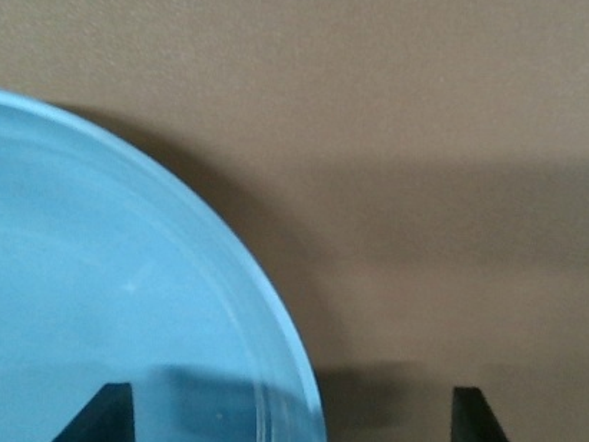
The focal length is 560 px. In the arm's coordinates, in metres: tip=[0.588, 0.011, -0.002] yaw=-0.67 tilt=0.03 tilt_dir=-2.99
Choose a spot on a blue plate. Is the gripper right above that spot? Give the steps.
Blue plate: at (46, 312)
Spot straight below the gripper: (298, 401)
Error right in the image ≈ -0.070 m
Error up in the image ≈ 0.029 m
Image right, in the arm's axes = (cos(yaw), sin(yaw)) = (cos(-0.67), sin(-0.67)) = (0.784, -0.621)
Image up, in the arm's axes = (-sin(yaw), cos(yaw)) = (0.621, 0.784)
Move = error right × image right + error up × image up = -0.070 × (0.784, -0.621) + 0.029 × (0.621, 0.784) = (-0.037, 0.066) m
New position = tip + move = (0.588, 0.011) + (-0.037, 0.066) = (0.551, 0.077) m
Length of the move = √((-0.037)² + 0.066²) = 0.076 m
Lined up (within 0.02 m)? 0.076 ≥ 0.02, so no
